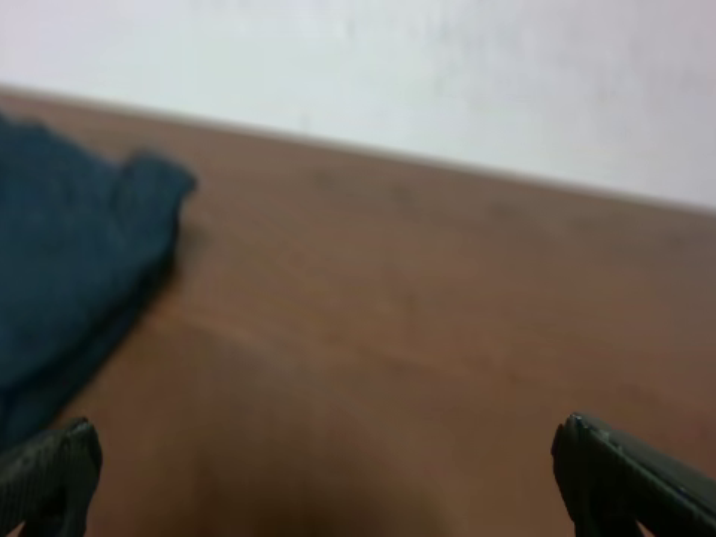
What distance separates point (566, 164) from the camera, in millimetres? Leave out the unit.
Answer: 601
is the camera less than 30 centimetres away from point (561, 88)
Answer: no
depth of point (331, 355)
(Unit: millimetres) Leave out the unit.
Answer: 324
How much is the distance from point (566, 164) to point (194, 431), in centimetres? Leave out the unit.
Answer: 52.8
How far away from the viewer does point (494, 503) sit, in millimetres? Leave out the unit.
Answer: 262
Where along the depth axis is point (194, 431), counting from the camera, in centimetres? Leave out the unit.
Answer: 25.9
